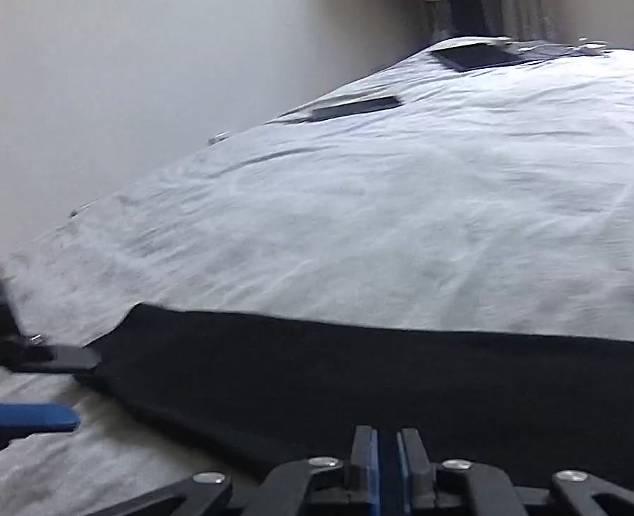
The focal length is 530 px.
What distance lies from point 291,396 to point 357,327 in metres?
0.06

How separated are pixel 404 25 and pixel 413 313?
2.27m

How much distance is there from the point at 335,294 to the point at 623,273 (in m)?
0.19

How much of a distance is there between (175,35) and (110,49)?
22.5cm

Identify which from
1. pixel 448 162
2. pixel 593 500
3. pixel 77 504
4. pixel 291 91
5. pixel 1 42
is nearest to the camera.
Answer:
pixel 593 500

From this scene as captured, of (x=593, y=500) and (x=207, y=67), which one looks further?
(x=207, y=67)

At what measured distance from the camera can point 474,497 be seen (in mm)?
76

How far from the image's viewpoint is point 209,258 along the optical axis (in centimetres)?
46.9

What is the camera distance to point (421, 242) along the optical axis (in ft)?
1.31

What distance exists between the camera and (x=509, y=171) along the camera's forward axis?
49.4 cm

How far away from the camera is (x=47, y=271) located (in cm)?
55.2

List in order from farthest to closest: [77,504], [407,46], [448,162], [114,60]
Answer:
[407,46], [114,60], [448,162], [77,504]

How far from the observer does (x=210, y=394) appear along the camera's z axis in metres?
0.29

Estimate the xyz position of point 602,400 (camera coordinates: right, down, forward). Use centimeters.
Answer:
(12.7, 6.2, 20.5)

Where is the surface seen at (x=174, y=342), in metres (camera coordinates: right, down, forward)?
(-0.097, 0.055, 0.345)

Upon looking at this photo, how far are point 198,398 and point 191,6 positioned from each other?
1542mm

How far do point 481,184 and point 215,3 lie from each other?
4.669 feet

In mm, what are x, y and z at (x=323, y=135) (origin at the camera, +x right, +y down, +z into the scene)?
(7, -188, 796)

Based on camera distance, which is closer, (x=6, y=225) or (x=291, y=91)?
(x=6, y=225)

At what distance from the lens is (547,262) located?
0.33m

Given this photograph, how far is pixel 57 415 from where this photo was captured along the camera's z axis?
0.845 ft

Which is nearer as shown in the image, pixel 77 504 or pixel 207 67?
pixel 77 504

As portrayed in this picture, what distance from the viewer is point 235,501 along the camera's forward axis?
0.08 metres
